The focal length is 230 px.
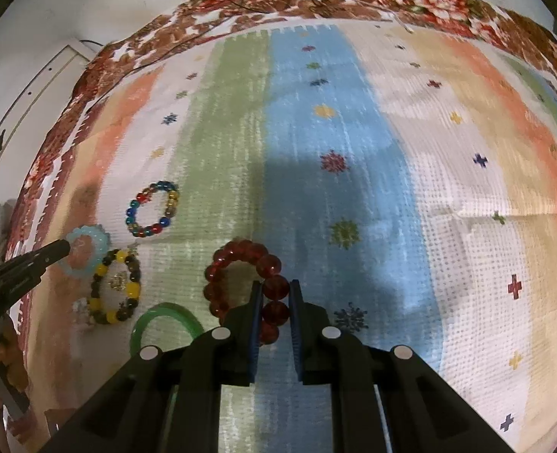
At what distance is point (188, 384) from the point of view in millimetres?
51

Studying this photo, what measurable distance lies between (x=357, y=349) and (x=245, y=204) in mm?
140

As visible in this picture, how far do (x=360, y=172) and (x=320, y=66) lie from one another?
0.178 metres

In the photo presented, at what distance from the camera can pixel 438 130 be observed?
171mm

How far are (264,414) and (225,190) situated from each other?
0.176m

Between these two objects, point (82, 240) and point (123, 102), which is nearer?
point (82, 240)

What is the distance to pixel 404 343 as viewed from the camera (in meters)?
0.117

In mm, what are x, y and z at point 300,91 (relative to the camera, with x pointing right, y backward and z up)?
(25, -227, 149)

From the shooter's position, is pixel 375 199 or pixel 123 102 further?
pixel 123 102

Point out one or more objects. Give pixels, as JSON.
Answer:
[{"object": "green bangle", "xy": [163, 321]}, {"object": "dark red bead bracelet", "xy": [238, 254]}, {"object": "light blue bracelet", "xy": [86, 248]}, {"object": "multicolour bead bracelet", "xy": [153, 209]}]

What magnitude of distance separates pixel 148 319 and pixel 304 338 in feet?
0.482

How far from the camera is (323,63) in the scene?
245mm

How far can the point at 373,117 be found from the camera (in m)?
0.191

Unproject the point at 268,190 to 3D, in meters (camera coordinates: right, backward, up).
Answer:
(-0.008, -0.184, 0.029)

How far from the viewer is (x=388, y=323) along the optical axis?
126mm

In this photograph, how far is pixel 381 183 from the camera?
163 mm

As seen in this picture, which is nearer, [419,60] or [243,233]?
[243,233]

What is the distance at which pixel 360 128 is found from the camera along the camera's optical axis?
0.188 meters
